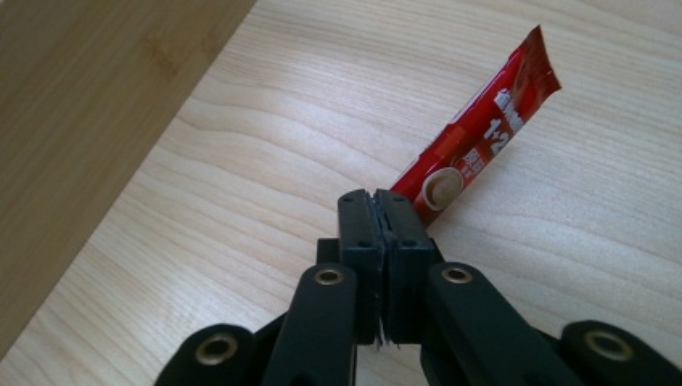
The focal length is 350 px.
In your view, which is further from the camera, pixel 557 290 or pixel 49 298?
pixel 49 298

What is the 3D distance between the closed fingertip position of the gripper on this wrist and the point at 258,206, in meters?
0.055

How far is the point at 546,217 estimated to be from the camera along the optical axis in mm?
123

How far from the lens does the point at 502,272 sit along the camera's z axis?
0.391ft

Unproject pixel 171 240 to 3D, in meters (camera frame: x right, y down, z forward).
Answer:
(-0.072, 0.020, 0.148)

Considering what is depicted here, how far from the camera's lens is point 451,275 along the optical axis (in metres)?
0.071

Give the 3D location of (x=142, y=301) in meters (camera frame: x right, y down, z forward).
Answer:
(-0.080, 0.044, 0.141)

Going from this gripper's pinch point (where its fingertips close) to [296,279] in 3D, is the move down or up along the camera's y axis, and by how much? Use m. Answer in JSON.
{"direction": "down", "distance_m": 0.026}

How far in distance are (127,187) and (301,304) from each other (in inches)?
5.45

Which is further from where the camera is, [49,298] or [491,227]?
[49,298]

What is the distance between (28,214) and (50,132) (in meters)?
0.033

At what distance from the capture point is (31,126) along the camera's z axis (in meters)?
0.122

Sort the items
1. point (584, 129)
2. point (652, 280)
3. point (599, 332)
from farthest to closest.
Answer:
point (584, 129)
point (652, 280)
point (599, 332)

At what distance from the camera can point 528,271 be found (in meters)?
0.118

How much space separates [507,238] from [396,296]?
0.066 meters

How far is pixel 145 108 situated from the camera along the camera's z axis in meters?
0.157

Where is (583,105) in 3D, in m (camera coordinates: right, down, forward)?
(0.094, -0.034, 0.134)

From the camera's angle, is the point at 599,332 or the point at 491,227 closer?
the point at 599,332

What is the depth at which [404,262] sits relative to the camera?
7.4 cm

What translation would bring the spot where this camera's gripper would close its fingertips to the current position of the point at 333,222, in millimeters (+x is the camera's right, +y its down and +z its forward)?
(-11, 5, 25)

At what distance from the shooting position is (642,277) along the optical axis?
0.364ft

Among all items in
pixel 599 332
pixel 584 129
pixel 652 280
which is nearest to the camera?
pixel 599 332

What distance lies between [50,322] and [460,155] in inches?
6.86

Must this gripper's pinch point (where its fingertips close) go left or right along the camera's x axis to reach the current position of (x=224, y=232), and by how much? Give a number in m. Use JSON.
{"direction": "left", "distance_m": 0.057}

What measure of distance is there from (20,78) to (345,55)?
12.2 cm

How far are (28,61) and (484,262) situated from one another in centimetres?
16.7

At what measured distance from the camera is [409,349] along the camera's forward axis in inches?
4.57
